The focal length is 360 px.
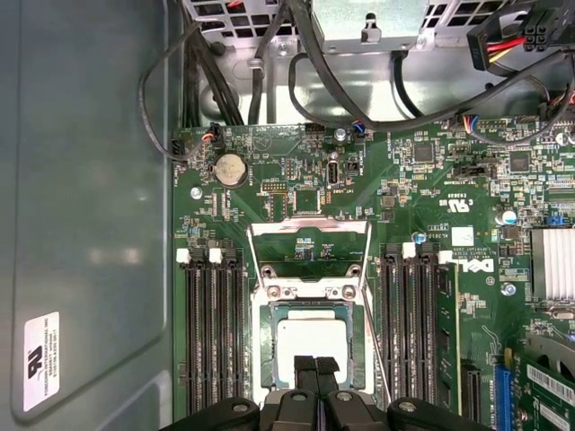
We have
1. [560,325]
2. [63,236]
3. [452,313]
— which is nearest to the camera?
[63,236]

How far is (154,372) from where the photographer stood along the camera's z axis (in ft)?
0.687

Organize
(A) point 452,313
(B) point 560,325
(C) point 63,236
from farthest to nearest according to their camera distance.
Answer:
(B) point 560,325, (A) point 452,313, (C) point 63,236

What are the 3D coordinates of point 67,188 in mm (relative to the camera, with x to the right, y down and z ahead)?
(-87, -13, 139)

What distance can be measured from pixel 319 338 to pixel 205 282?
0.080 meters

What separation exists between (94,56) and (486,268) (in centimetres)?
24.0

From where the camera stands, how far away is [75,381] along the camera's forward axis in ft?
0.464

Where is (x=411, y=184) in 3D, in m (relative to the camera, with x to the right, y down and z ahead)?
(0.078, -0.023, 0.223)

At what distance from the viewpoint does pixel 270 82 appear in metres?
0.248

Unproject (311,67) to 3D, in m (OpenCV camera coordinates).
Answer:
(0.016, -0.106, 0.246)

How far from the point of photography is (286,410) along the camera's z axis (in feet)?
0.308

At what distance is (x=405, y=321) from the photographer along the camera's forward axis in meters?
0.218

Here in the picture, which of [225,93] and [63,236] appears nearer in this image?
[63,236]

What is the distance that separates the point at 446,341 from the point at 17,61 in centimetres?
23.2

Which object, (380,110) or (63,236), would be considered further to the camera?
(380,110)

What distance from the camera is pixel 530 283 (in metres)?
0.215

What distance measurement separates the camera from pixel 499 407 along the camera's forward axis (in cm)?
21.2

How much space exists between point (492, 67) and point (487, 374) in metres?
0.183

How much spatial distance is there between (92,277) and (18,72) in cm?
8.3

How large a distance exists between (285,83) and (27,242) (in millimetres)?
186

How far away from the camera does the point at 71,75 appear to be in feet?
0.464

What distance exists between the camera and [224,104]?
24.6 centimetres
